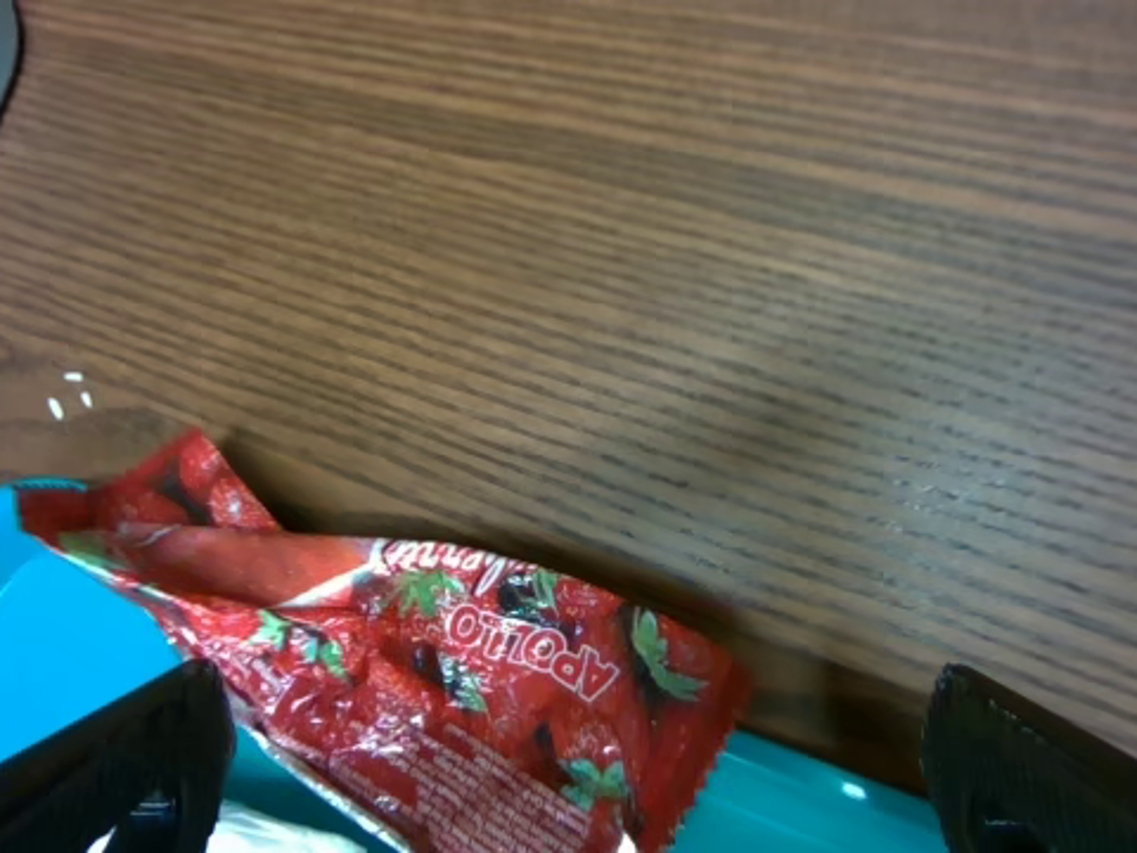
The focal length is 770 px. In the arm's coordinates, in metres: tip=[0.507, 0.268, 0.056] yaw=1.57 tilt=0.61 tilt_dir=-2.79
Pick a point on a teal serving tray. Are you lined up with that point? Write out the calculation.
Teal serving tray: at (8, 648)
Spot straight below the gripper: (626, 656)
Gap right in the picture ~ -0.160 m
Gap up in the picture ~ -0.009 m
Picture right, in the arm's axes = (cos(yaw), sin(yaw)) = (cos(1.57), sin(1.57)) = (0.001, 1.000)
Picture up, in the arm's axes = (-sin(yaw), cos(yaw)) = (-1.000, 0.001)
Move = gap right * picture right + gap up * picture up = -0.160 * (0.001, 1.000) + (-0.009) * (-1.000, 0.001) = (0.009, -0.160) m
Goal = tip + move = (0.507, 0.268) + (0.009, -0.160) = (0.516, 0.108) m
Length of the move = sqrt(0.009**2 + (-0.160)**2) = 0.160 m
Lined up (within 0.02 m)? 0.160 >= 0.02, so no
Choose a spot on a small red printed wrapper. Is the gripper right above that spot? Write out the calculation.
Small red printed wrapper: at (493, 707)
Spot straight below the gripper: (626, 656)
Gap right in the picture ~ -0.024 m
Gap up in the picture ~ -0.010 m
Picture right, in the arm's axes = (cos(yaw), sin(yaw)) = (cos(1.57), sin(1.57)) = (0.001, 1.000)
Picture up, in the arm's axes = (-sin(yaw), cos(yaw)) = (-1.000, 0.001)
Move = gap right * picture right + gap up * picture up = -0.024 * (0.001, 1.000) + (-0.010) * (-1.000, 0.001) = (0.010, -0.024) m
Goal = tip + move = (0.507, 0.268) + (0.010, -0.024) = (0.517, 0.244) m
Length of the move = sqrt(0.010**2 + (-0.024)**2) = 0.026 m
Lined up (within 0.02 m)? 0.026 >= 0.02, so no
